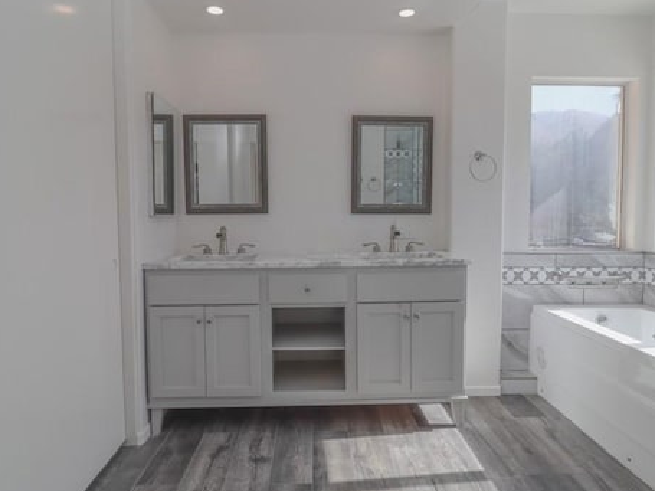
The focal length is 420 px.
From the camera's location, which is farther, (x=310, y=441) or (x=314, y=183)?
(x=314, y=183)

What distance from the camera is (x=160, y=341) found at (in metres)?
2.25

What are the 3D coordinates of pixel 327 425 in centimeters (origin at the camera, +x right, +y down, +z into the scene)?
(0, 103, 240)

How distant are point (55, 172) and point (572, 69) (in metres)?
3.14

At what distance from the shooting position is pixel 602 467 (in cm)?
204

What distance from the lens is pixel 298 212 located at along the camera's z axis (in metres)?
2.85

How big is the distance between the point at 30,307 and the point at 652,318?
3436mm

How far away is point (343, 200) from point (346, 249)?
0.33 metres

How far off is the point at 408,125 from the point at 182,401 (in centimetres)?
218

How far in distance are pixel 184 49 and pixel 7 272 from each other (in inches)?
78.1

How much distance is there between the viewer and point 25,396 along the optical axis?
4.52 feet

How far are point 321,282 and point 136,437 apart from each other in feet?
4.10

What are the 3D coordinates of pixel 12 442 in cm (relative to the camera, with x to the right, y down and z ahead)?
(-101, 63, 132)

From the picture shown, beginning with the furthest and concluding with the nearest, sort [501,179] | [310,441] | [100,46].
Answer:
[501,179]
[310,441]
[100,46]

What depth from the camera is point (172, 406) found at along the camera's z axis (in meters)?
2.28

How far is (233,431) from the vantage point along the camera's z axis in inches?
92.0

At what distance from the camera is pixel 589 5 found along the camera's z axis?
273cm

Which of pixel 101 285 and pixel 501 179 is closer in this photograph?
pixel 101 285

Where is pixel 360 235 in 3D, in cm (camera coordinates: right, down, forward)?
(22, -7, 288)

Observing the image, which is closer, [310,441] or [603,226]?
[310,441]

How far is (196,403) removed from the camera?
228cm

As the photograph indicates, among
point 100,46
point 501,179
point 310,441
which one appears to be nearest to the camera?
point 100,46

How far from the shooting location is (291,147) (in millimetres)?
2814
